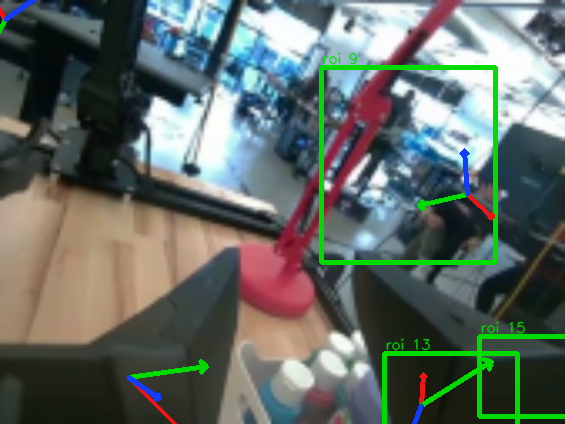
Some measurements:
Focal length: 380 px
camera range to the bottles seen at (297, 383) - 0.28 m
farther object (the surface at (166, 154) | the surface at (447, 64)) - The surface at (447, 64)
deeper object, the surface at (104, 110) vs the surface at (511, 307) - The surface at (511, 307)
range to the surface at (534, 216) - 2.22 m
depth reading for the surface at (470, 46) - 4.79 m
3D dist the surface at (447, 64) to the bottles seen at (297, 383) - 5.54 m
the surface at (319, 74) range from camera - 5.28 m
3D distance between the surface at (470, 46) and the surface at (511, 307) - 3.73 m
